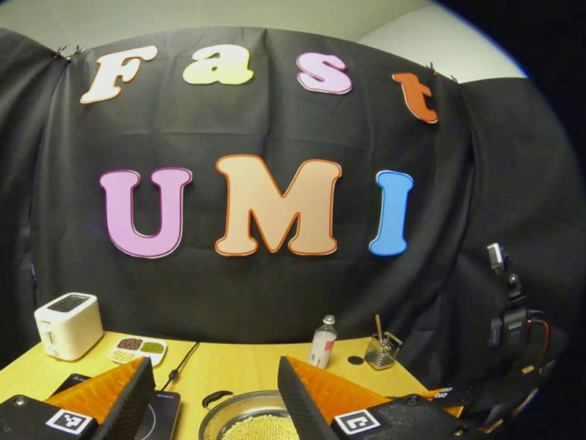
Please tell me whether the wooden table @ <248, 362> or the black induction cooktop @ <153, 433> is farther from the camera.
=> The wooden table is the more distant one.
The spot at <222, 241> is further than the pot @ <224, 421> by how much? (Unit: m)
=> Approximately 0.373 meters.
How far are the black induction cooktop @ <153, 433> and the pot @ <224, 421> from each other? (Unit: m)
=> roughly 0.134 meters
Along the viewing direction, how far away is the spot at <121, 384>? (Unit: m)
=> Its depth is about 0.076 meters.
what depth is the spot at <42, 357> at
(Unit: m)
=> 0.316 meters, roughly.
